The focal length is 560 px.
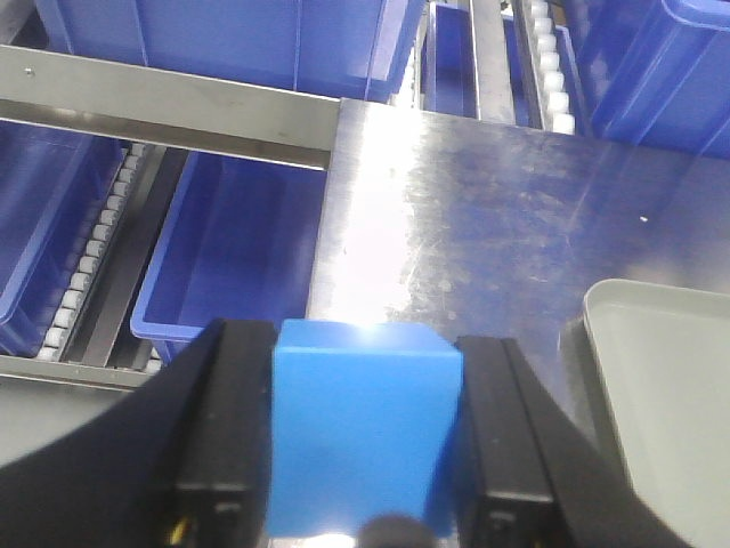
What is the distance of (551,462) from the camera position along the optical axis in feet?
0.263

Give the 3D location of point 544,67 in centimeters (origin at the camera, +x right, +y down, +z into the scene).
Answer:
(21.8, -20.4, 64.0)

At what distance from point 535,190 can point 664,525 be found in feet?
1.347

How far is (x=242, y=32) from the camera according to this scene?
478mm

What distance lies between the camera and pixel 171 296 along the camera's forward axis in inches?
34.64

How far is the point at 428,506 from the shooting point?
0.103 meters

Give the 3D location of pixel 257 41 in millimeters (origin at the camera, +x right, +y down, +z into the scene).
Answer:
(-82, -178, 486)

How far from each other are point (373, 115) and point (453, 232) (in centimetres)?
14.4

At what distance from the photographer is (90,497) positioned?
63 mm

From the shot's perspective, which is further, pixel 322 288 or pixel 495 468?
pixel 322 288

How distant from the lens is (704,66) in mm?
459

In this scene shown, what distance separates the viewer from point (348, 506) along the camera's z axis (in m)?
0.102

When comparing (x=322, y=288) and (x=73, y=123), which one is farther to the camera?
(x=73, y=123)

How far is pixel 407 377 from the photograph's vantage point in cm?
9.7

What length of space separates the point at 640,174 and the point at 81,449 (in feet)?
1.709

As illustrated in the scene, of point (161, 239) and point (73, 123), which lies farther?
point (161, 239)

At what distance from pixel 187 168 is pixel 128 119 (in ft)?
1.154
